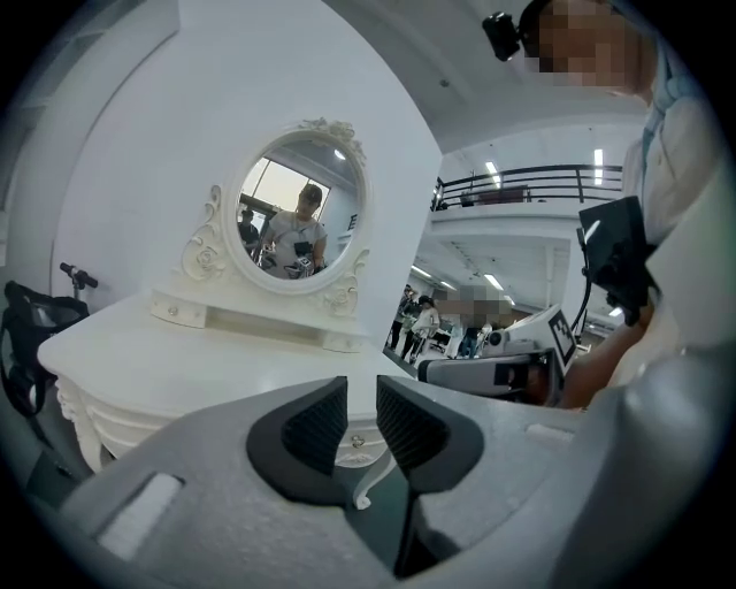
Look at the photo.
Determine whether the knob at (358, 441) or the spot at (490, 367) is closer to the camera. the spot at (490, 367)
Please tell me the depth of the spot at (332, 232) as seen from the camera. 679 mm
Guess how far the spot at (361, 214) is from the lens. 703 mm
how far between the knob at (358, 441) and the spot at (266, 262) 616 mm
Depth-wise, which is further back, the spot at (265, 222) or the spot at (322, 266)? the spot at (322, 266)
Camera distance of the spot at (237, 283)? 503 mm
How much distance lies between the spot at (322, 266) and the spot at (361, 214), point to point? 277 mm
